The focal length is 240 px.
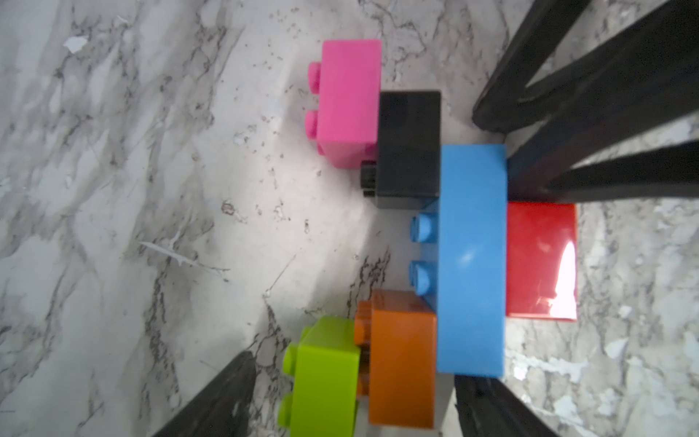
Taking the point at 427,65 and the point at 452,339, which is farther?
the point at 427,65

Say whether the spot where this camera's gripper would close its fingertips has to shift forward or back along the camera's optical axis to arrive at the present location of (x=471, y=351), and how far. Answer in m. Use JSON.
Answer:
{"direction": "back", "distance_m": 0.026}

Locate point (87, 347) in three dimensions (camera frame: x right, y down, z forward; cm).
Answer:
(-12.8, 5.6, 11.8)

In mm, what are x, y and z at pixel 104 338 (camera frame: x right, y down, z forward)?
(-119, 52, 117)

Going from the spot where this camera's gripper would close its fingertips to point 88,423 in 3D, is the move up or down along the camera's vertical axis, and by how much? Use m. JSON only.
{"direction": "down", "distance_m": 0.039}

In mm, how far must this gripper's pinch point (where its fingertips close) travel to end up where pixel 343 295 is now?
24

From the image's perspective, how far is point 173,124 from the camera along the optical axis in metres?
0.12

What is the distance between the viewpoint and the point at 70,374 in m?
0.12

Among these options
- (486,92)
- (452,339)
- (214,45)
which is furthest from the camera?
(214,45)

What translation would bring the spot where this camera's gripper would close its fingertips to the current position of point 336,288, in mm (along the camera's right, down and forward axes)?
(-7, -23, 12)

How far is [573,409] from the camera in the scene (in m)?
0.10

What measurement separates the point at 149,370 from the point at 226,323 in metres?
0.04

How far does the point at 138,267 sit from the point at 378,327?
11.9 centimetres

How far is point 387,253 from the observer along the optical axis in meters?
0.10

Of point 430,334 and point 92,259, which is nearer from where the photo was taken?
point 430,334

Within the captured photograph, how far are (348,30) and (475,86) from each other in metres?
0.06

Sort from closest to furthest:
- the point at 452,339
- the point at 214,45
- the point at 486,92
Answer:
the point at 452,339
the point at 486,92
the point at 214,45

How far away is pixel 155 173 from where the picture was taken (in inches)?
4.66

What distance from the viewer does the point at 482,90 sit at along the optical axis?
10.5 cm

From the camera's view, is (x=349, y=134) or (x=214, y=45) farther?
(x=214, y=45)

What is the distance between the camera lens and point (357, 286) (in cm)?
10.6

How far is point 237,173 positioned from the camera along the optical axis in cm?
11.4

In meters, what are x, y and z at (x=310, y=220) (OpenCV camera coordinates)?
(-0.019, -0.001, 0.110)

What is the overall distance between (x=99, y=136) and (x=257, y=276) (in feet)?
0.34

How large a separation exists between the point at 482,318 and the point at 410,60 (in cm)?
10.1

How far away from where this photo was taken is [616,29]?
10.1cm

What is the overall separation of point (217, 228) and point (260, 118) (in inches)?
2.04
